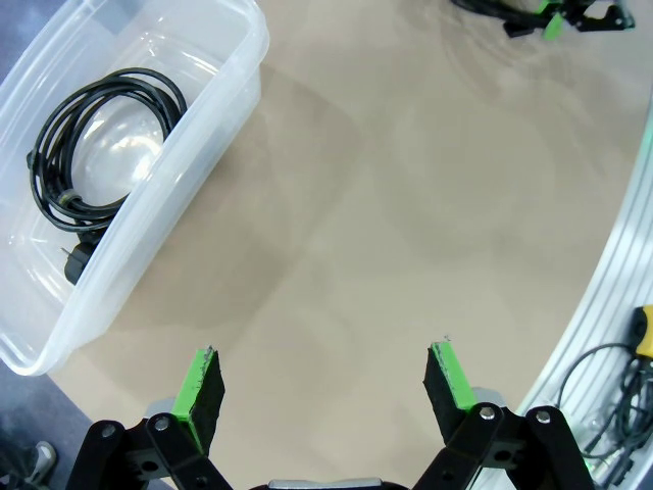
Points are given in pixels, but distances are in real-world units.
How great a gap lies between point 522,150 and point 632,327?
40.9cm

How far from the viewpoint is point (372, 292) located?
1.044 ft

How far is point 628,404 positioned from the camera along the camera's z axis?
417mm

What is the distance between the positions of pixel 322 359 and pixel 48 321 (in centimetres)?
28.3

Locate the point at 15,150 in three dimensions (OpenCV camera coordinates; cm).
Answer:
(-30.9, -10.0, 26.5)

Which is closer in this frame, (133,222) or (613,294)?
(133,222)

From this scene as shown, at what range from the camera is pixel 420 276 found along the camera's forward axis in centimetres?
31.9

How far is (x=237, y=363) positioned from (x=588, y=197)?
0.395 meters

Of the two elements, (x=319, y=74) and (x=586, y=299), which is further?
(x=586, y=299)

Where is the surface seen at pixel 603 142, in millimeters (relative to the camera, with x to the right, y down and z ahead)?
(323, -126, 331)

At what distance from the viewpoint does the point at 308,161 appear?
0.327 m

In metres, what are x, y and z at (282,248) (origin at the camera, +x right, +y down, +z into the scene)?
(-0.038, -0.002, 0.321)

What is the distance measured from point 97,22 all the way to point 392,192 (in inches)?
13.19

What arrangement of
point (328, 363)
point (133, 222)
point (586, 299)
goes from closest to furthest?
point (133, 222) → point (328, 363) → point (586, 299)

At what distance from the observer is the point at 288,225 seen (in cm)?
32.2

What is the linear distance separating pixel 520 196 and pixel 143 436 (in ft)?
1.169

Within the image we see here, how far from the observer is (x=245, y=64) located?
8.68 inches

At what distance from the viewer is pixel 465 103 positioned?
13.07 inches

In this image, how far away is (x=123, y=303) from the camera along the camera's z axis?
0.316 metres

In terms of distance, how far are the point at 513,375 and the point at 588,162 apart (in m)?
0.244

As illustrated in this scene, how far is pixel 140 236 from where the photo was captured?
0.234 metres

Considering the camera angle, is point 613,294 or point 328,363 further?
point 613,294

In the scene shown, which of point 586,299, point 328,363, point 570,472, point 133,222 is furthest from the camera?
point 586,299
